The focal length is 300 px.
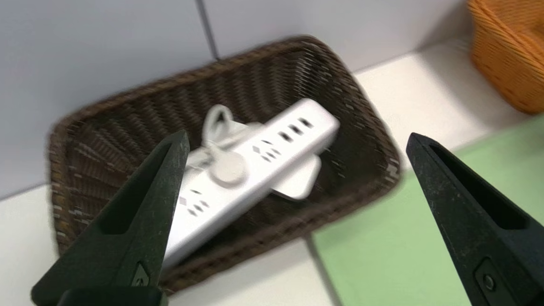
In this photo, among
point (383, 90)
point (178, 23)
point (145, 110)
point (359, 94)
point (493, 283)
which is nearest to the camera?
point (493, 283)

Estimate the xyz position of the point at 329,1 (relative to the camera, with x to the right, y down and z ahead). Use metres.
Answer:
(0.060, -0.159, 0.315)

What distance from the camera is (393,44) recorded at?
16.48 inches

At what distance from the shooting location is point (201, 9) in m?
0.269

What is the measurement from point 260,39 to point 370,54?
7.01 inches

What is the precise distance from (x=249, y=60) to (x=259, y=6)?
0.056 meters

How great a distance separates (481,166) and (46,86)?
47.7 centimetres

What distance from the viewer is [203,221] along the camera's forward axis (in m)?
0.264

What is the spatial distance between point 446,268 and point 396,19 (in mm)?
298

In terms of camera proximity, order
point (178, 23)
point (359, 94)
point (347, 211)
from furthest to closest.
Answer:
point (359, 94), point (178, 23), point (347, 211)

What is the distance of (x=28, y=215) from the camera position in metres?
0.372

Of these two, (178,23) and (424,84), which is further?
(424,84)

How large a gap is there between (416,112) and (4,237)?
0.538m

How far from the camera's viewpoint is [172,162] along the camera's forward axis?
0.107 m

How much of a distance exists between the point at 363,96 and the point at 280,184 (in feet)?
0.401

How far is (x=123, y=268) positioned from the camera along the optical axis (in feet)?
0.227

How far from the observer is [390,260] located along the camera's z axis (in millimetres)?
321

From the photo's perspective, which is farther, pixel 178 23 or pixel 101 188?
pixel 101 188

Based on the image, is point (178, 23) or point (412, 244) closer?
point (178, 23)

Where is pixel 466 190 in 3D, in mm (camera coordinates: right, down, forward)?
(56, 11, 87)

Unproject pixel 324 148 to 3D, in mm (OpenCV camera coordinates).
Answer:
(63, -6, 367)

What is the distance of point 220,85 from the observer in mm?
338

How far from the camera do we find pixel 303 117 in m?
0.323
